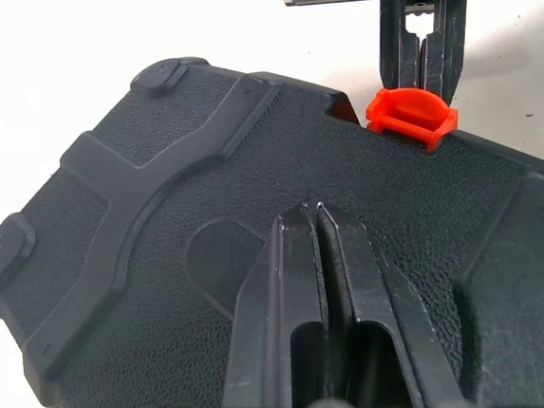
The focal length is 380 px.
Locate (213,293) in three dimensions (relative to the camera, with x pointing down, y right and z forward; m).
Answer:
(0.025, -0.017, 0.107)

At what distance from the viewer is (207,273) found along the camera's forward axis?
0.365 feet

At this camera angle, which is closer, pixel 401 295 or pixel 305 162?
pixel 401 295

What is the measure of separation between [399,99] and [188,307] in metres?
0.092

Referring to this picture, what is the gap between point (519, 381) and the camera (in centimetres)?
8.0

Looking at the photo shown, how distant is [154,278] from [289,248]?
0.193 feet

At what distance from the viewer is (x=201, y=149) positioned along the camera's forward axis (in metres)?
0.131

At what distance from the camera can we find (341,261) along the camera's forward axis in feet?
0.235

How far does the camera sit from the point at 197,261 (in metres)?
0.115

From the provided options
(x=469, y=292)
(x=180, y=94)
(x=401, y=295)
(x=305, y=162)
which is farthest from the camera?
(x=180, y=94)

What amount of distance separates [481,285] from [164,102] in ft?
0.441

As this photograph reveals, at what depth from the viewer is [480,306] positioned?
89mm

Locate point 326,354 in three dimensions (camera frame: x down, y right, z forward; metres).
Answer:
(0.025, 0.009, 0.062)

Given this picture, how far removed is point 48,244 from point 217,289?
80mm

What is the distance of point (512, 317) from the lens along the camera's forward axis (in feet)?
0.285

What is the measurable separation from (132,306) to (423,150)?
0.100 metres

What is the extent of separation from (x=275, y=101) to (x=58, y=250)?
0.097 meters

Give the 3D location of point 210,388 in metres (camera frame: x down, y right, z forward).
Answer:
(0.046, -0.015, 0.095)

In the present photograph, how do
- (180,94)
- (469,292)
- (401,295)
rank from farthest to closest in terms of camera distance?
(180,94), (469,292), (401,295)

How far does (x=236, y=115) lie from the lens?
135 mm

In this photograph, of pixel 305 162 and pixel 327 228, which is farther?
pixel 305 162

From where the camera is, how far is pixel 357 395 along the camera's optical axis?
0.204 ft

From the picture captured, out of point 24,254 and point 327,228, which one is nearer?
point 327,228
